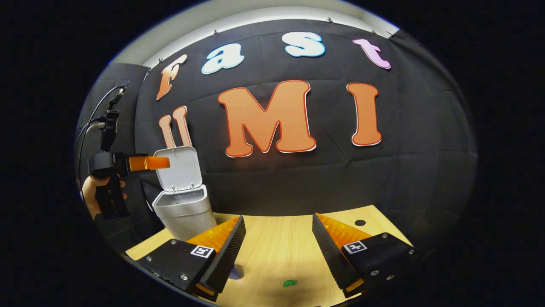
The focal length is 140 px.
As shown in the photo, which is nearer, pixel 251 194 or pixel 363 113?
pixel 363 113

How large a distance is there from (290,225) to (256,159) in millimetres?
349

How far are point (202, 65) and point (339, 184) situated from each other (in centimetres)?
92.0

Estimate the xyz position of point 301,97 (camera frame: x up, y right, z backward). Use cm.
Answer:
(25.4, 10.7, -46.0)

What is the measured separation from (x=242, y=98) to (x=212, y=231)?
53.1 cm

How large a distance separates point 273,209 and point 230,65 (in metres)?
0.779

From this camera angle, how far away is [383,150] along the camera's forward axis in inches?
16.99

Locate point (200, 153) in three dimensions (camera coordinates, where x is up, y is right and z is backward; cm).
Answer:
(1.7, -33.5, -57.5)

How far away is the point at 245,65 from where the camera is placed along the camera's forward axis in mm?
480

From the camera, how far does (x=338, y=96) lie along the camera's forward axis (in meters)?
0.435

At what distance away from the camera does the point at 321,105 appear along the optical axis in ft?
1.496

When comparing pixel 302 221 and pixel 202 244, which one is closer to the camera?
pixel 202 244

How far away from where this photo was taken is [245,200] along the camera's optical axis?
0.595 m

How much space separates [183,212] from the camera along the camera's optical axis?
31.1 cm

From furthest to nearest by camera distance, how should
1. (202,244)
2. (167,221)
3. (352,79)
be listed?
(352,79) > (167,221) > (202,244)

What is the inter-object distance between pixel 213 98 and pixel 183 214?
1.748ft

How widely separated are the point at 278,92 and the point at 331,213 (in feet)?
2.012

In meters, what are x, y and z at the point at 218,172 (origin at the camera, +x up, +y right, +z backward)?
(-0.080, -0.245, -0.587)

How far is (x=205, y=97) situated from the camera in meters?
0.519

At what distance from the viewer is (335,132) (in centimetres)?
46.5

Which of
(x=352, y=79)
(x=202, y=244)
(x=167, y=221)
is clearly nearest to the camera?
(x=202, y=244)

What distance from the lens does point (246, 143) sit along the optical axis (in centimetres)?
53.3

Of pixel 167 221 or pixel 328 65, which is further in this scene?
pixel 328 65
